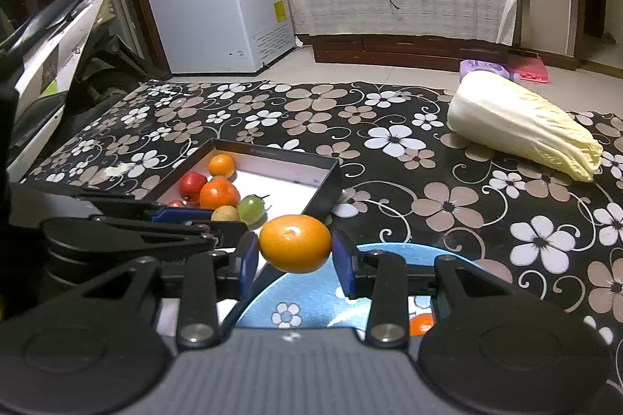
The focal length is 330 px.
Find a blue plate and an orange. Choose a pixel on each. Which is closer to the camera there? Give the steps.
Blue plate: at (314, 306), depth ≈ 22.3 cm
Orange: at (294, 249), depth ≈ 14.2 cm
Depths: 14.2 < 22.3
Closer: orange
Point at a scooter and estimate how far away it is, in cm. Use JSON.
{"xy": [47, 66], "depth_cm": 88.6}
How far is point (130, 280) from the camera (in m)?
0.077
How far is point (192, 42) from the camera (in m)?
2.026
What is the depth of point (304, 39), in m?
2.284
